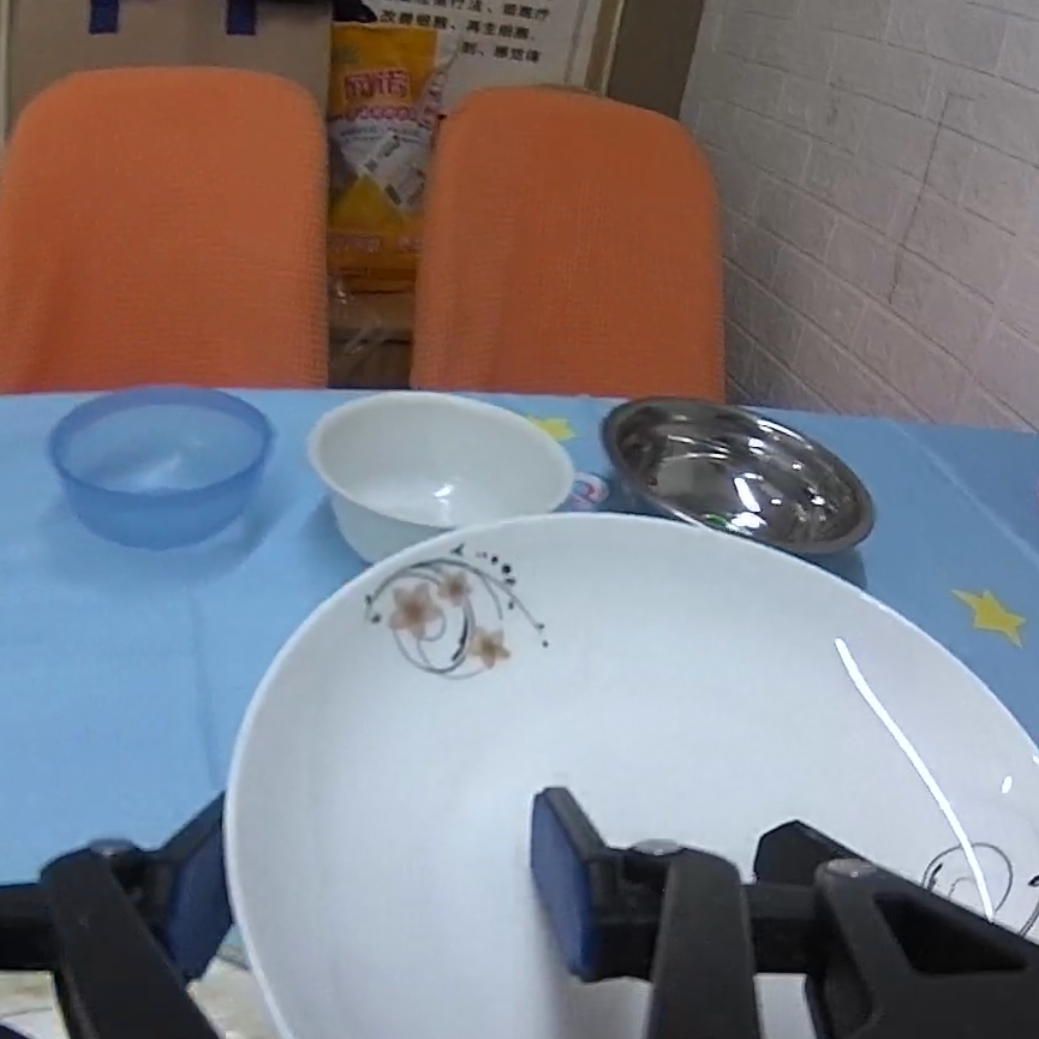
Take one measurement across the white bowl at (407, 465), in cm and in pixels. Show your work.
Real size ≈ 10.2 cm
Edge pixels: (328, 490), (542, 430)
Size in the image = √((542 − 328)² + (490 − 430)²) = 222 px
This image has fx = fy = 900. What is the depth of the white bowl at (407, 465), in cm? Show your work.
Distance from the camera = focal length × real size / size in the image = 900 × 10.2 / 222 = 41.4 cm
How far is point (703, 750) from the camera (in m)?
0.19
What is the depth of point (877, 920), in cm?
8.1
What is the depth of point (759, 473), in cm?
45.2
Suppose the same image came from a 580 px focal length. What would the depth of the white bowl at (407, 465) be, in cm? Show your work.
Distance from the camera = focal length × real size / size in the image = 580 × 10.2 / 222 = 26.6 cm
